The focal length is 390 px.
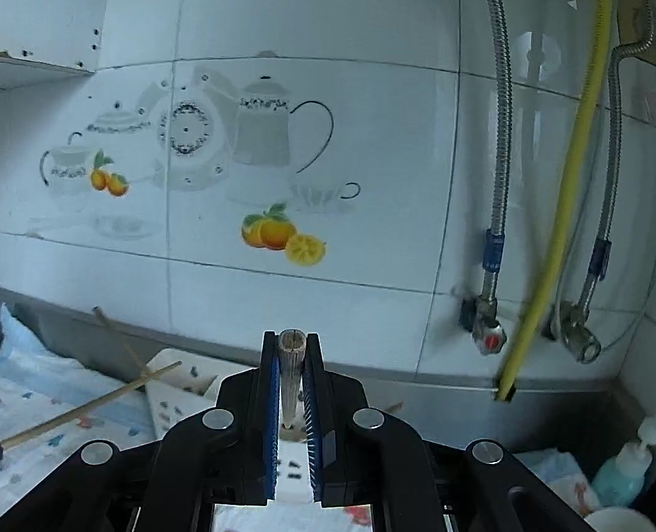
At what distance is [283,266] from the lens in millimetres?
456

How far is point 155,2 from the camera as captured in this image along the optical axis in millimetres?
372

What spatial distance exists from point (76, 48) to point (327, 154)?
348 millimetres

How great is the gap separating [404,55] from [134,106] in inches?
13.10

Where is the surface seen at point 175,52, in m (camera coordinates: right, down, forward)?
(-0.179, -0.259, 0.392)

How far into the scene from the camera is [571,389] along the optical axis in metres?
0.438

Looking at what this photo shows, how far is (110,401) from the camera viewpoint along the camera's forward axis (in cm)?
47.1

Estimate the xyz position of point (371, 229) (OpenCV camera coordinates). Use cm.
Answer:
(4.9, -4.1, 43.2)

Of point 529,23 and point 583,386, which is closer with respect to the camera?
point 529,23

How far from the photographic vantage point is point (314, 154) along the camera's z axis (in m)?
0.415

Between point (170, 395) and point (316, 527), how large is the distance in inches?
8.37

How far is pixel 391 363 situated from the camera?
1.571ft

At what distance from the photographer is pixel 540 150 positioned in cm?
38.4

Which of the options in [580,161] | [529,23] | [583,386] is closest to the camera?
[580,161]

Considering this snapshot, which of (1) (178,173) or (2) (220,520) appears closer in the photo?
(2) (220,520)

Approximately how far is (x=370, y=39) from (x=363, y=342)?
1.166 ft

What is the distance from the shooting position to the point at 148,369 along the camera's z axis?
36.9cm

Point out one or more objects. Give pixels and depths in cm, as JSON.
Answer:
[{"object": "holder", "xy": [173, 402], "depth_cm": 35.2}]
